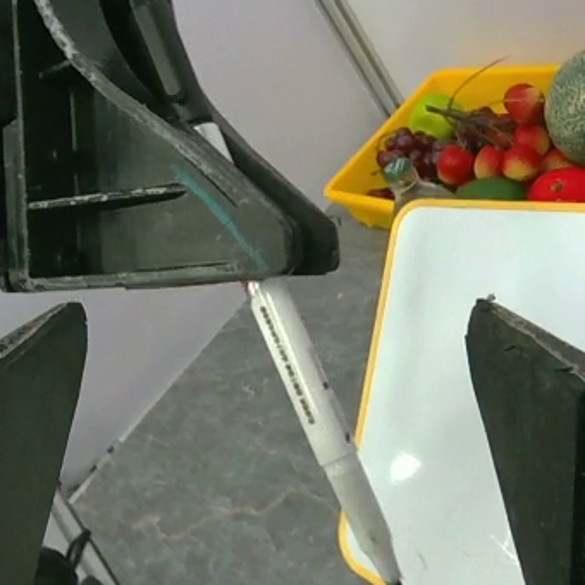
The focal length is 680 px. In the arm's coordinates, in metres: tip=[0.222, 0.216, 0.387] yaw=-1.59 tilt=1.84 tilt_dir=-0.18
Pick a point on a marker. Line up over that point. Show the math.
Marker: pixel (281, 324)
Where the gripper would land: (324, 381)
Offset right in the image ≈ -0.003 m
Offset up in the image ≈ 0.010 m
Image right, in the arm's axes = (cos(yaw), sin(yaw)) = (cos(-1.59), sin(-1.59)) = (-0.019, -1.000)
Image up, in the arm's axes = (-sin(yaw), cos(yaw)) = (1.000, -0.019)
Move = offset right * image right + offset up * image up = -0.003 * (-0.019, -1.000) + 0.010 * (1.000, -0.019) = (0.010, 0.003) m
New position = tip + move = (0.222, 0.216) + (0.010, 0.003) = (0.232, 0.219) m
Distance to move = sqrt(0.010^2 + 0.003^2) = 0.010 m
Lined up before the move (within 0.02 m)? 0.010 < 0.02, so yes
